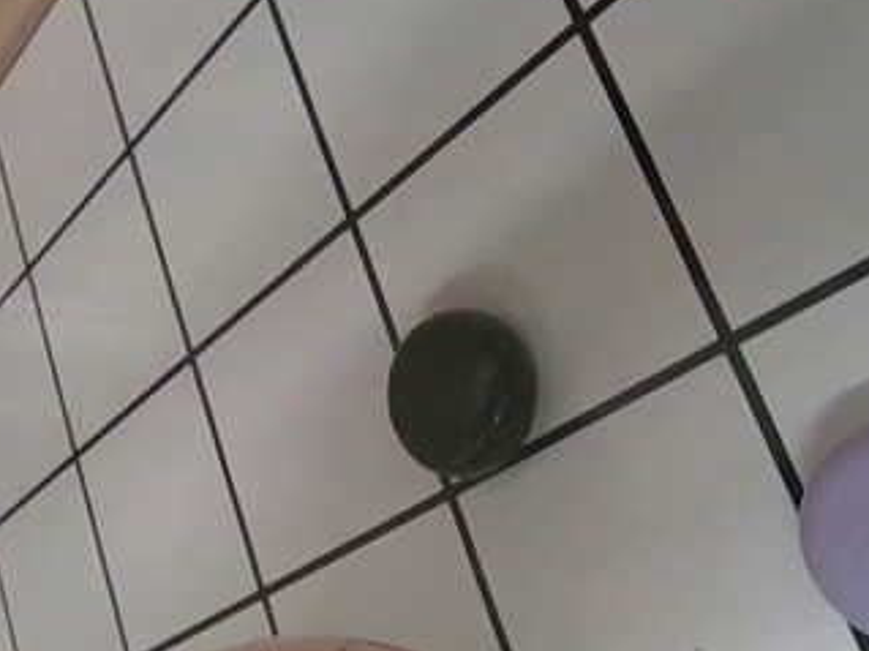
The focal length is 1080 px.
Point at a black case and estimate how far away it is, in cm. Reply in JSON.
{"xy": [467, 390], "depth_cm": 30.7}
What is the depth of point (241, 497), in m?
0.413
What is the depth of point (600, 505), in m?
0.297
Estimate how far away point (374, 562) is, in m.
0.361
